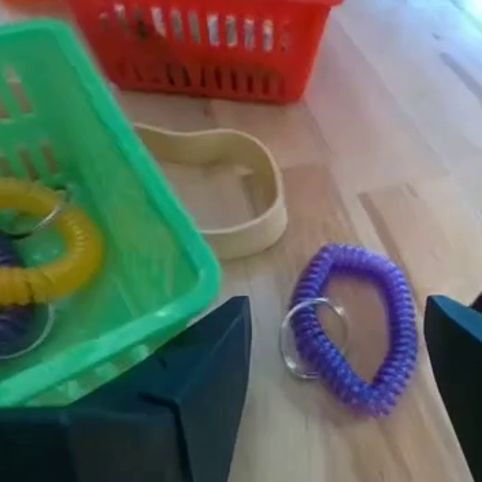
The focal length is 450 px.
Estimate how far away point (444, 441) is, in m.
0.126
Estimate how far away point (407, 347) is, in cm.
13.8
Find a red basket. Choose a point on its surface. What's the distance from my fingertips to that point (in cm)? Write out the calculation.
Where the fingertips would meet: at (348, 311), depth ≈ 10.9 cm
Red basket: at (208, 43), depth ≈ 18.0 cm
Forward = object depth - fingertip depth = 18.0 - 10.9 = 7.1 cm
Right of the fingertips ≈ -5.0 cm
Down from the fingertips ≈ -9.7 cm
Total distance = sqrt(forward^2 + right^2 + down^2) = sqrt(7.1^2 + (-5.0)^2 + (-9.7)^2) = 13.0 cm
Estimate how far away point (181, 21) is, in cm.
17.2
